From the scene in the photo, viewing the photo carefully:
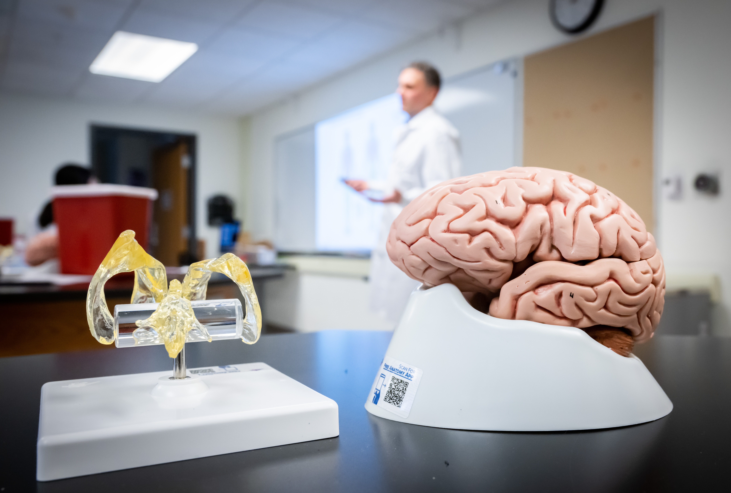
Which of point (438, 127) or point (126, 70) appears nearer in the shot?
point (438, 127)

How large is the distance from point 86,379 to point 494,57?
12.6ft

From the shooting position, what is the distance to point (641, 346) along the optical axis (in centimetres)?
112

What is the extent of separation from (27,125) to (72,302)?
559 cm

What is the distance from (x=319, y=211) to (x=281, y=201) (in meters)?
0.90

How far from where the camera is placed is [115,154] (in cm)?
949

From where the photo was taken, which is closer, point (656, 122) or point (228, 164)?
point (656, 122)

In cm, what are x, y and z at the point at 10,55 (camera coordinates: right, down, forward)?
(-314, -169, 498)

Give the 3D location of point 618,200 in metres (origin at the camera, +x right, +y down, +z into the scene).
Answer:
(0.28, -0.05, 0.63)

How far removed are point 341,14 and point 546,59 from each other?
1526mm

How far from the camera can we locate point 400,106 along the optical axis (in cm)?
393

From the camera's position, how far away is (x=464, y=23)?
4.23 meters

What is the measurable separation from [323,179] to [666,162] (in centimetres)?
367

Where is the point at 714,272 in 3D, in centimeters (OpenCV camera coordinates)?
(170, 13, 275)

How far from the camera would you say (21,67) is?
5.33 m

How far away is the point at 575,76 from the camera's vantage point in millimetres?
3396

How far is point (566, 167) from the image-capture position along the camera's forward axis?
3.48 meters

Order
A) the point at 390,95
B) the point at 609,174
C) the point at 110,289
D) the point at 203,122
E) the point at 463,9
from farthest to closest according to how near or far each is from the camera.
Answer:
the point at 203,122
the point at 390,95
the point at 463,9
the point at 609,174
the point at 110,289

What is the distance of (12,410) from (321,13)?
3.93 m

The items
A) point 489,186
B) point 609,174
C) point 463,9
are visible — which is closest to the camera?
point 489,186

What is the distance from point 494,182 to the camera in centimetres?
64

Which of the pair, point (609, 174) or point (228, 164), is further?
point (228, 164)

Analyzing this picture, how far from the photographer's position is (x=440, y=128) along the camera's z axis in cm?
266
